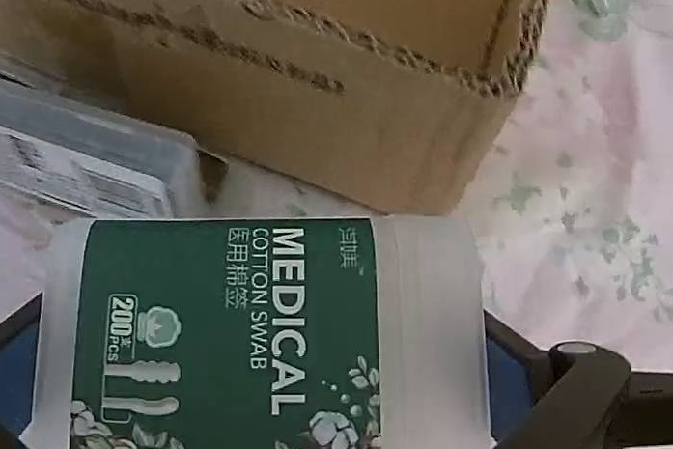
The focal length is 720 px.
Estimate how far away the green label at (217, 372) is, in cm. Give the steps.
Real size ≈ 5.0 cm
Endpoints: (74, 374), (379, 371)
Apparent size = sqrt((379 - 74)^2 + (374 - 371)^2) = 305 px
Depth = focal length * real size / apparent size = 720 * 5.0 / 305 = 11.8 cm
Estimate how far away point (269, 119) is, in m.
0.183
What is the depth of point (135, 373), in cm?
11.1
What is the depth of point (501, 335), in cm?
11.2
